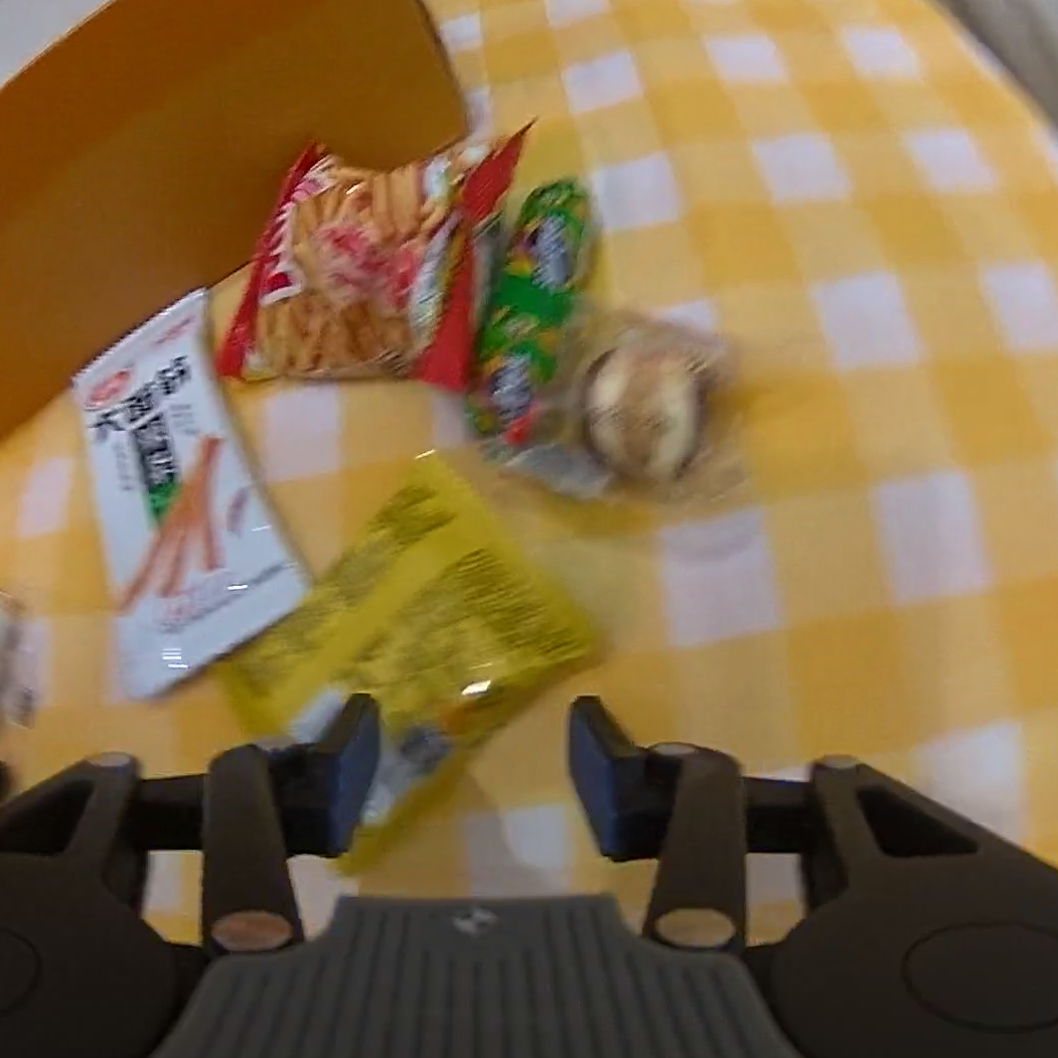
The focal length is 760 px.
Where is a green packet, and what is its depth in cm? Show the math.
Location: (535, 299)
Edge pixels: (487, 301), (570, 327)
Apparent span = sqrt((570 - 487)^2 + (327 - 301)^2) = 87 px
Actual span: about 2.2 cm
Distance = focal length * actual span / apparent span = 760 * 2.2 / 87 = 19.2 cm
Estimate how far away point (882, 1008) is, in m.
0.044
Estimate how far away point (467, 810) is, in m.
0.169
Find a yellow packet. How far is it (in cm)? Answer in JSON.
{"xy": [434, 617], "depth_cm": 17.6}
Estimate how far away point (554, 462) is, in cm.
17.4
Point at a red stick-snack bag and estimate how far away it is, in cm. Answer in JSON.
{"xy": [366, 262], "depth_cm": 17.9}
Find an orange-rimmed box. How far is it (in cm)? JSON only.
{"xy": [82, 149], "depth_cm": 17.8}
